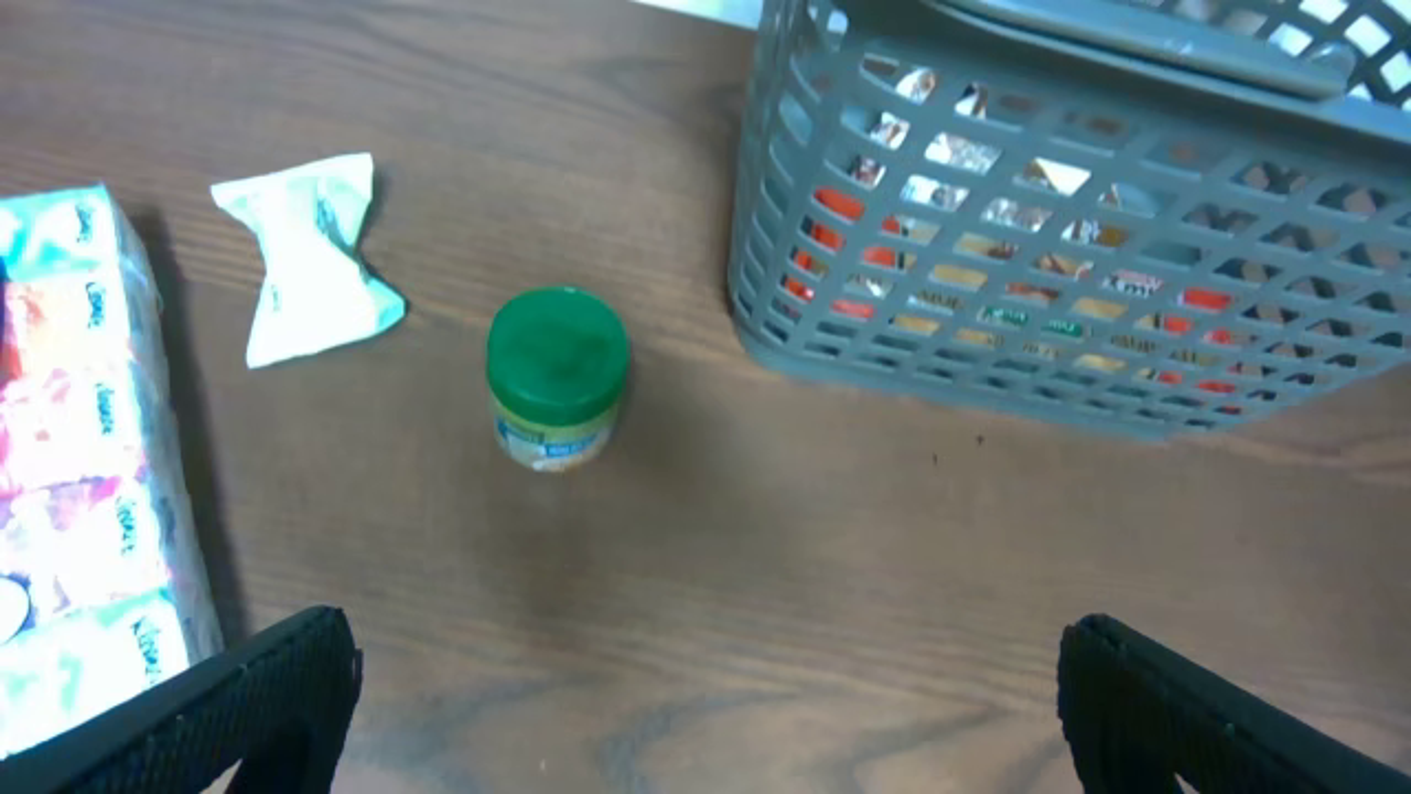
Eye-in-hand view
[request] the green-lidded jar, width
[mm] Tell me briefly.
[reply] Something like 61mm.
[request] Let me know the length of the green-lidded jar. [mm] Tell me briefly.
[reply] Maybe 95mm.
